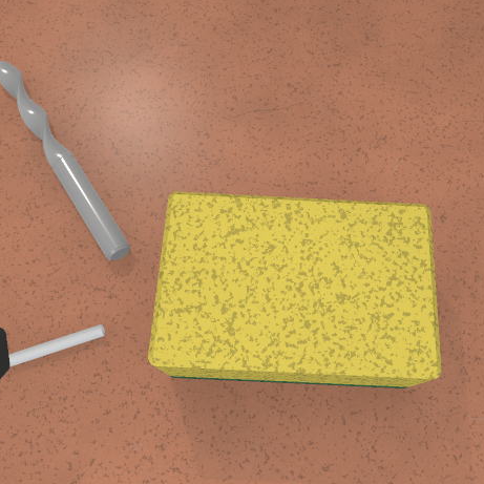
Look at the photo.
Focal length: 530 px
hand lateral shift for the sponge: 0.9 centimetres right.
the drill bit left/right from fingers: 8.4 centimetres left.
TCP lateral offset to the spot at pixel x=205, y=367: 2.0 centimetres left.
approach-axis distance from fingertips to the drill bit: 12.8 centimetres.
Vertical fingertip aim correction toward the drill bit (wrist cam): Up.
